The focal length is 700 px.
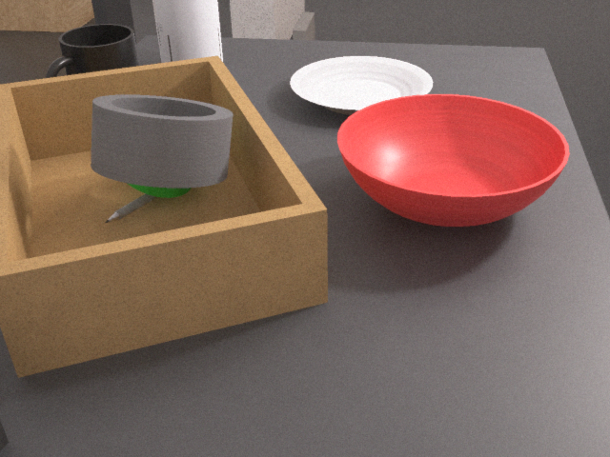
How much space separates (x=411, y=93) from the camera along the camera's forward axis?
749mm

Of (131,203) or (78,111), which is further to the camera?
(78,111)

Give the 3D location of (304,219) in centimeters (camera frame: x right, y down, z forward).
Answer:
(0.0, -0.6, 43.3)

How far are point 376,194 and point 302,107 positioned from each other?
25.9cm

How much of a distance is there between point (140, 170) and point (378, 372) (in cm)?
21.1

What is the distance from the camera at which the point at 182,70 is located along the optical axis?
657mm

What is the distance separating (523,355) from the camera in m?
0.429

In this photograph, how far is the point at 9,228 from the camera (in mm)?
431

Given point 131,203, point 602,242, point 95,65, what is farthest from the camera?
point 95,65

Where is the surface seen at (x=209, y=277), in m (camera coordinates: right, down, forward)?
(-0.059, 0.030, 0.433)

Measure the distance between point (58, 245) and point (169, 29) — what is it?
1.173ft

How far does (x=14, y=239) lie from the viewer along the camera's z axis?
44.5 centimetres

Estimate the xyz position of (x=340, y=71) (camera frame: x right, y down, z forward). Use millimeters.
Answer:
(41, -182, 806)

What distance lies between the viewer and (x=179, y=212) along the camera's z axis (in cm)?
57.2

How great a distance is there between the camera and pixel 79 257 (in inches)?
15.69

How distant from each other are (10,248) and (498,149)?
0.404 meters

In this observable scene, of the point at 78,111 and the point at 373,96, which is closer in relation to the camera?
the point at 78,111

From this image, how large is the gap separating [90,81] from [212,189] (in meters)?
0.155

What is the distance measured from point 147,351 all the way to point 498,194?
258 mm

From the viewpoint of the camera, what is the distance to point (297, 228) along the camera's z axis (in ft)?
1.428

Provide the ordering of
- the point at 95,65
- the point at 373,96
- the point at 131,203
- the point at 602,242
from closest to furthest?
the point at 602,242 < the point at 131,203 < the point at 95,65 < the point at 373,96

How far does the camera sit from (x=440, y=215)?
1.646 feet
